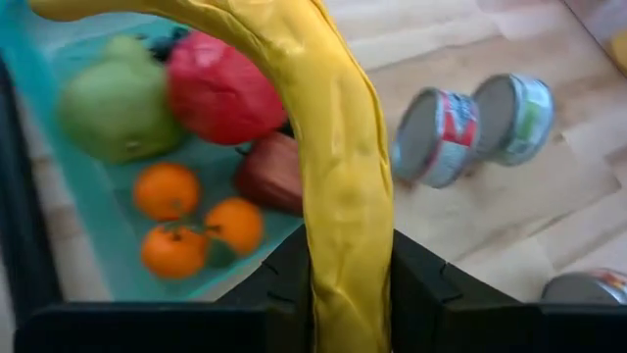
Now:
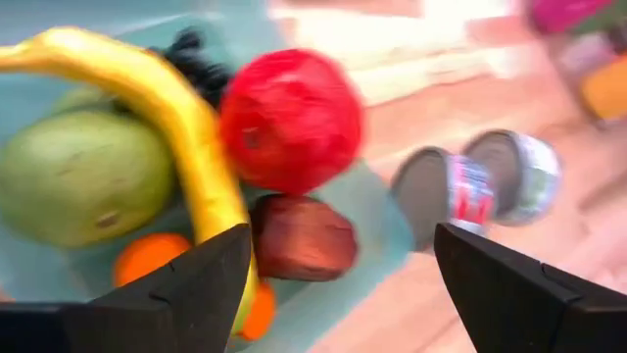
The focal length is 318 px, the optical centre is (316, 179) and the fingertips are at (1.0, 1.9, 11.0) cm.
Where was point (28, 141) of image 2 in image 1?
[77, 86]
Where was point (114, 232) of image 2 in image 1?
[141, 156]
